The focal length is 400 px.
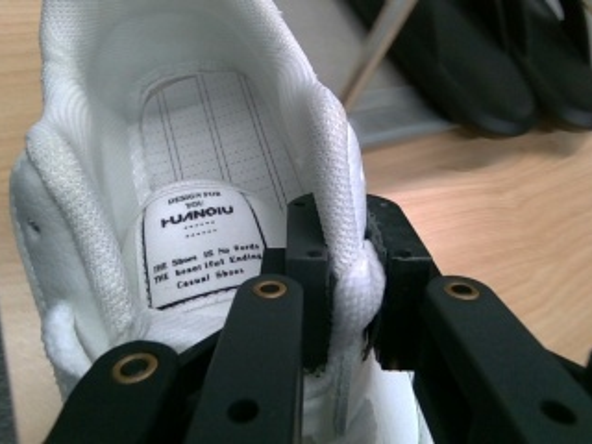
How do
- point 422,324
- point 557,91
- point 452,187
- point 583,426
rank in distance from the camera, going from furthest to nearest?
point 557,91 → point 452,187 → point 422,324 → point 583,426

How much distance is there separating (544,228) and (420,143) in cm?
11.7

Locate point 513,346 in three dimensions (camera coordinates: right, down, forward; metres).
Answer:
(0.033, 0.019, 0.059)

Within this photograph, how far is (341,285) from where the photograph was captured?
80 millimetres

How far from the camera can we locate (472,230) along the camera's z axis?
282 mm

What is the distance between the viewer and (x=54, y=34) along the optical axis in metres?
0.113

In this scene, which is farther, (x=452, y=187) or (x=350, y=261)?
(x=452, y=187)

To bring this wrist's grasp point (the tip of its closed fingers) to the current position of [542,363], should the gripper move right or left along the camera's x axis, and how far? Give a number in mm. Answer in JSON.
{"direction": "right", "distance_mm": 24}

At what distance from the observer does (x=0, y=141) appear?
0.208m

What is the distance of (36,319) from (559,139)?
0.418m

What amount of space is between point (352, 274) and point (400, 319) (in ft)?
0.046

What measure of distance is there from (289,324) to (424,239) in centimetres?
21.9

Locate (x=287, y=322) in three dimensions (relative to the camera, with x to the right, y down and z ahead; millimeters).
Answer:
(-1, 16, 65)

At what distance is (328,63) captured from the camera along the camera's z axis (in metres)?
0.302

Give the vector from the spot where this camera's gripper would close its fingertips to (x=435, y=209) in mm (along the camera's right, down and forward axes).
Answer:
(87, -10, 168)

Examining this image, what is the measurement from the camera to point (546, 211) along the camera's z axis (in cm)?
31.5

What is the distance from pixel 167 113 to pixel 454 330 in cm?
15.3

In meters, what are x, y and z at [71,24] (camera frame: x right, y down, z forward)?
(-0.065, -0.057, 0.116)

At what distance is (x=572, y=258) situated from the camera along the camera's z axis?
0.302 meters

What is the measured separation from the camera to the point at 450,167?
30.3 cm

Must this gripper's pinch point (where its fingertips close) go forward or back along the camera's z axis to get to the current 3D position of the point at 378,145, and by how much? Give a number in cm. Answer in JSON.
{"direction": "forward", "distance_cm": 17.7}

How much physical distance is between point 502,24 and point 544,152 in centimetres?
11.4

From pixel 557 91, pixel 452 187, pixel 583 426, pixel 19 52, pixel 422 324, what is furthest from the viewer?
pixel 557 91

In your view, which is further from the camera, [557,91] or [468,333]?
[557,91]

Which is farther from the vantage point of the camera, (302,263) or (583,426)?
(302,263)

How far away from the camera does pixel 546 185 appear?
1.076 ft

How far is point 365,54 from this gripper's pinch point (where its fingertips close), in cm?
11.1
